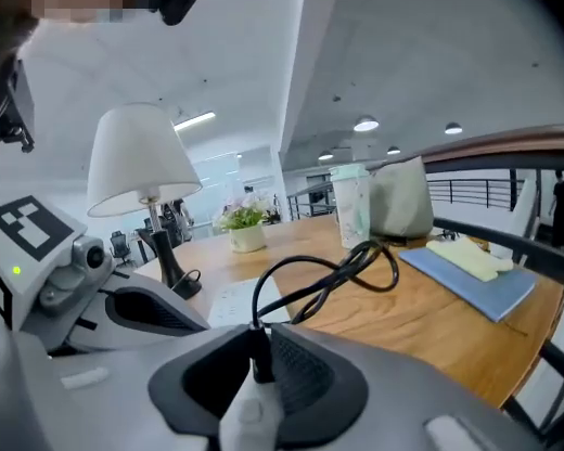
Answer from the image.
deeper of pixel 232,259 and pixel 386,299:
pixel 232,259
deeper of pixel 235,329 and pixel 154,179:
pixel 154,179
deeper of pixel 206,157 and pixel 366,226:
pixel 206,157
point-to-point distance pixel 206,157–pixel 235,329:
187.5 inches
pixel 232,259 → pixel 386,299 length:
15.0 inches
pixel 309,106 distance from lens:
127.9 inches
